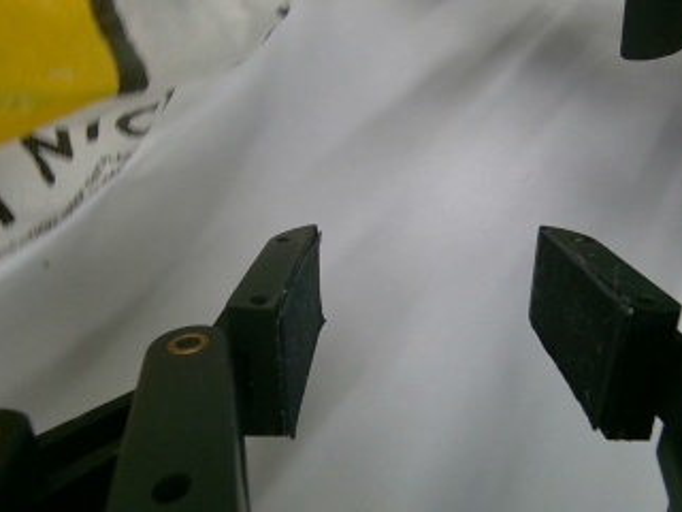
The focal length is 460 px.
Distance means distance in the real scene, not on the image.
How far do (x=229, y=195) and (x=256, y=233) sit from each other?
0.64 inches

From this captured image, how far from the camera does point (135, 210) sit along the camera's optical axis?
147 mm

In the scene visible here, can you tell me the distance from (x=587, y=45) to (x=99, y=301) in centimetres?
24.0

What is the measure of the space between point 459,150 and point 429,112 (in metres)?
0.021

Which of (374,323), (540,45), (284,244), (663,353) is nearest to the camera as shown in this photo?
(663,353)

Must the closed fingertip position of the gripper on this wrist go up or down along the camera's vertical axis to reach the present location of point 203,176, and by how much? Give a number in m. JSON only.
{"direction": "up", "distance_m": 0.028}

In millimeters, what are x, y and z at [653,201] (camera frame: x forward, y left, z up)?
(186, -134, 23)

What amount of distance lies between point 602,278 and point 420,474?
8.3cm

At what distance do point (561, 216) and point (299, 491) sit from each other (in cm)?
13.5

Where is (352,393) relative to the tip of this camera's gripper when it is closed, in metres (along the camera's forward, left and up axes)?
(0.025, 0.016, -0.038)

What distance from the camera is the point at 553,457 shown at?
0.448 feet

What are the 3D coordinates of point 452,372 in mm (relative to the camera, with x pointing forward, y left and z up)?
(143, -35, -36)

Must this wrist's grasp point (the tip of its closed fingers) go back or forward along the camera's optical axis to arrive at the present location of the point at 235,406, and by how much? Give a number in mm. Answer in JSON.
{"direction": "back", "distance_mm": 51}

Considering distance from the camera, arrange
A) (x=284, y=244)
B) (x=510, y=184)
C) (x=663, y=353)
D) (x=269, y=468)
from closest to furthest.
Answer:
(x=663, y=353) < (x=284, y=244) < (x=269, y=468) < (x=510, y=184)

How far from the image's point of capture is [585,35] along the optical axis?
0.224m

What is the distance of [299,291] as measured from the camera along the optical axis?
0.283ft

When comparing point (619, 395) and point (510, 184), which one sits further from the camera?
point (510, 184)

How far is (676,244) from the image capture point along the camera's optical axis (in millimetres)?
179

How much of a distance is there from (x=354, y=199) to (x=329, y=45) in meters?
0.073

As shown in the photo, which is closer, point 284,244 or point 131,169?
point 284,244

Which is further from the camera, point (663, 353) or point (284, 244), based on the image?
point (284, 244)

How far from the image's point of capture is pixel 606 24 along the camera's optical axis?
0.231 metres

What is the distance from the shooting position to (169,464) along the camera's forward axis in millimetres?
50

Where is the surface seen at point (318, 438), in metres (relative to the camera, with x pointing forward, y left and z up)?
(0.129, 0.006, -0.050)

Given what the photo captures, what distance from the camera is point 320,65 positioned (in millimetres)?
186

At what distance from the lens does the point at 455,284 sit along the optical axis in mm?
155

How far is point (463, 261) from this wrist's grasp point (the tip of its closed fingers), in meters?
0.055
